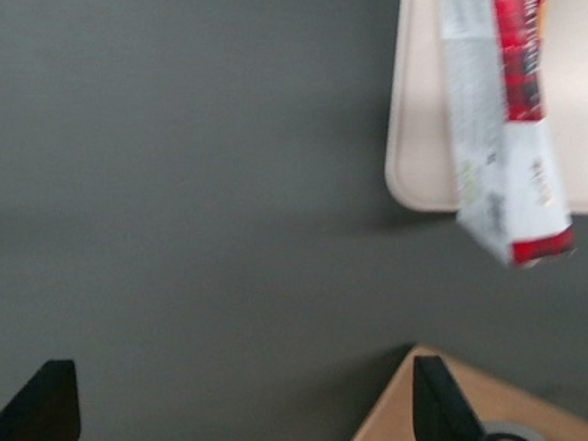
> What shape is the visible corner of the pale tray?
Rounded
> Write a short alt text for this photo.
A blurry red and white package sits over the edge of a pale tray on a dark grey surface.
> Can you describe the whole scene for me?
The view shows a mostly bare dark grey surface, with a pale pinkish tray at the upper right and a red and white printed package overlapping it. At the bottom right is the corner of a tan or orange-brown object with a grey round part on it. Two black gripper tips poke in along the bottom edge.
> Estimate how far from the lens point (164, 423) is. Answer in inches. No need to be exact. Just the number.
20
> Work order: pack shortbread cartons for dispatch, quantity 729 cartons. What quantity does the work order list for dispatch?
The work order lists 729 cartons.
